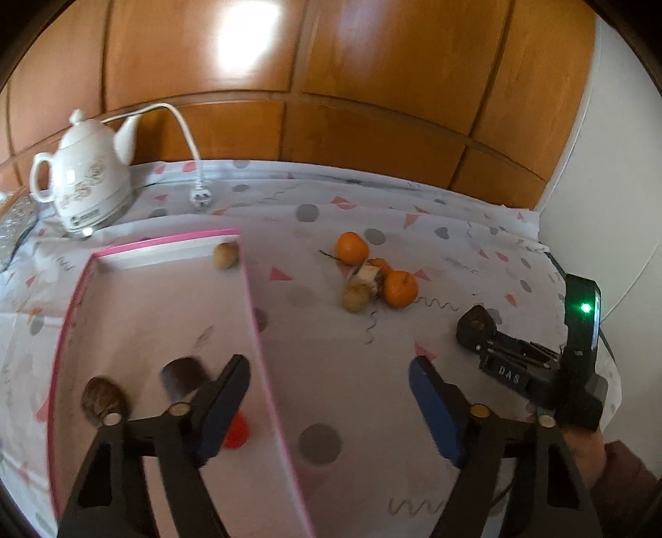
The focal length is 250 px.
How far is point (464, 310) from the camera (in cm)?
28.5
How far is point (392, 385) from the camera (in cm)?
19.8
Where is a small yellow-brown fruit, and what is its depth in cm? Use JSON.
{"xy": [226, 253], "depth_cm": 23.7}
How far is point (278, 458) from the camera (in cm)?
13.9
